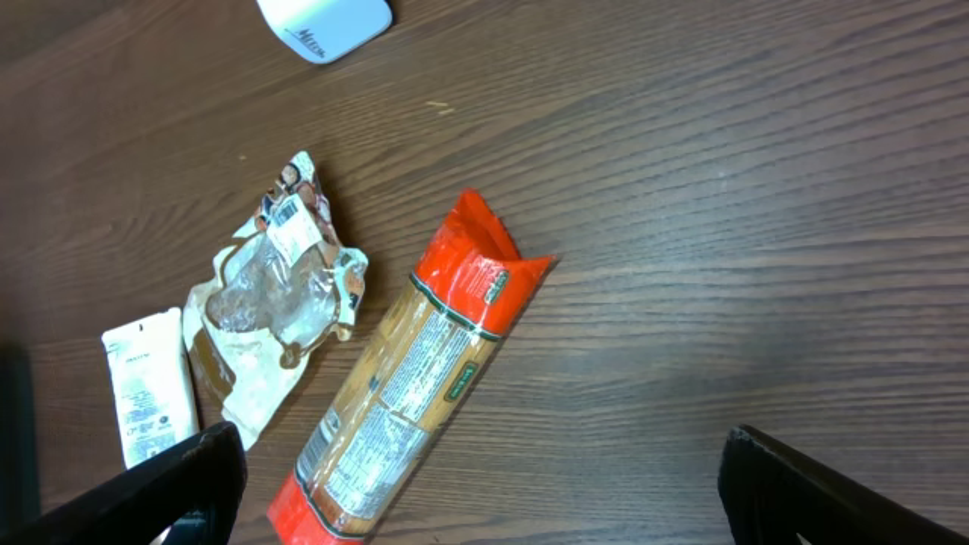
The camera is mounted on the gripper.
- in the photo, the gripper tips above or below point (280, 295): below
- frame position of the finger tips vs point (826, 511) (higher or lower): higher
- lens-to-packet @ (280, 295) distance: 39.9 cm
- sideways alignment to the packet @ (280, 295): left by 16.4 cm
